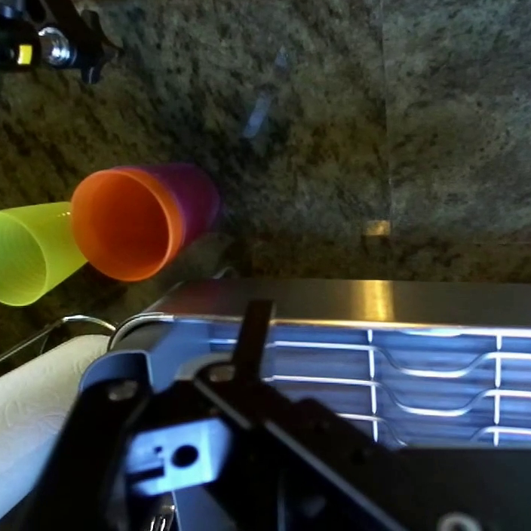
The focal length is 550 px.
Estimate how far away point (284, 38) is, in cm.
40.5
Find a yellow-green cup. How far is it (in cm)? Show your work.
Pixel: (23, 256)
Edges: (10, 209), (36, 300)
Size in pixels = sqrt((36 - 10)^2 + (300 - 209)^2) = 95 px
True size ≈ 7.5 cm
Distance = focal length * true size / size in pixels = 550 * 7.5 / 95 = 43.4 cm
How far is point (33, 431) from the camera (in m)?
0.402
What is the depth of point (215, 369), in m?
0.116
